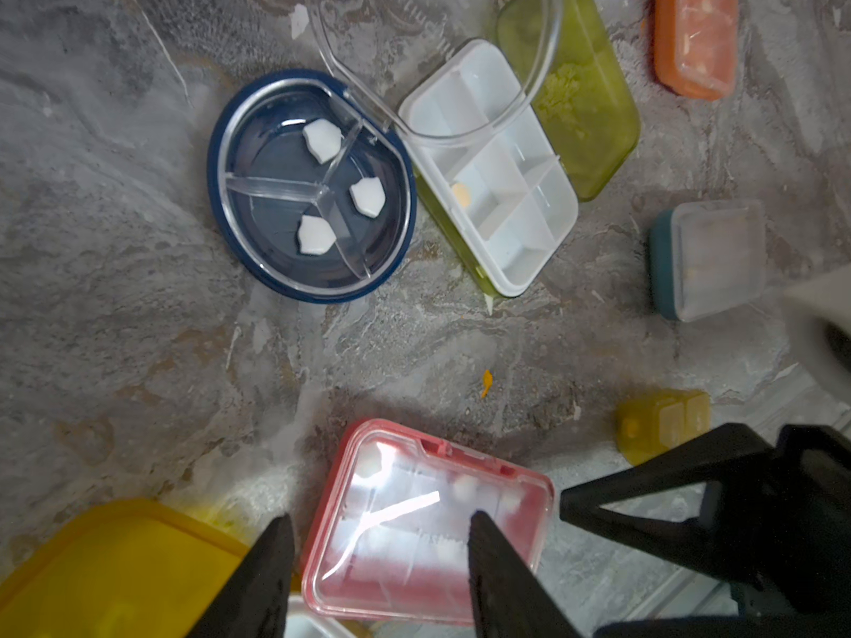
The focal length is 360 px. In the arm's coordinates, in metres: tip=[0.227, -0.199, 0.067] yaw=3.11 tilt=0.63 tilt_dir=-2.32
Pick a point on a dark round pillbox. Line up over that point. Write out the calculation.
Dark round pillbox: at (311, 185)
Where the gripper would land: (329, 467)
Error right in the picture ~ -0.007 m
Error up in the picture ~ 0.098 m
Picture right, in the arm's axes = (cos(yaw), sin(yaw)) = (cos(3.11), sin(3.11)) = (-1.000, 0.032)
Picture up, in the arm's axes = (-sin(yaw), cos(yaw)) = (-0.032, -1.000)
Move = error right * picture right + error up * picture up = -0.007 * (-1.000, 0.032) + 0.098 * (-0.032, -1.000) = (0.004, -0.098) m
New position = tip + move = (0.227, -0.199) + (0.004, -0.098) = (0.231, -0.297) m
Distance to move = sqrt(0.004**2 + (-0.098)**2) = 0.098 m
Lined up to begin with (within 0.02 m)? 0.098 >= 0.02, so no
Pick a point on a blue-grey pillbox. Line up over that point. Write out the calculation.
Blue-grey pillbox: at (707, 259)
Where the gripper would land: (329, 467)
Error right in the picture ~ 0.236 m
Error up in the picture ~ 0.087 m
Picture right, in the arm's axes = (cos(yaw), sin(yaw)) = (cos(3.11), sin(3.11)) = (-1.000, 0.032)
Picture up, in the arm's axes = (-sin(yaw), cos(yaw)) = (-0.032, -1.000)
Move = error right * picture right + error up * picture up = 0.236 * (-1.000, 0.032) + 0.087 * (-0.032, -1.000) = (-0.239, -0.079) m
New position = tip + move = (0.227, -0.199) + (-0.239, -0.079) = (-0.012, -0.278) m
Distance to move = sqrt((-0.239)**2 + (-0.079)**2) = 0.252 m
Lined up to begin with (within 0.02 m)? 0.252 >= 0.02, so no
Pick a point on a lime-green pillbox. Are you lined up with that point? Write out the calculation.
Lime-green pillbox: at (486, 166)
Where the gripper would land: (329, 467)
Error right in the picture ~ 0.067 m
Error up in the picture ~ 0.114 m
Picture right, in the arm's axes = (cos(yaw), sin(yaw)) = (cos(3.11), sin(3.11)) = (-1.000, 0.032)
Picture up, in the arm's axes = (-sin(yaw), cos(yaw)) = (-0.032, -1.000)
Move = error right * picture right + error up * picture up = 0.067 * (-1.000, 0.032) + 0.114 * (-0.032, -1.000) = (-0.071, -0.112) m
New position = tip + move = (0.227, -0.199) + (-0.071, -0.112) = (0.156, -0.311) m
Distance to move = sqrt((-0.071)**2 + (-0.112)**2) = 0.133 m
Lined up (within 0.02 m)? 0.133 >= 0.02, so no
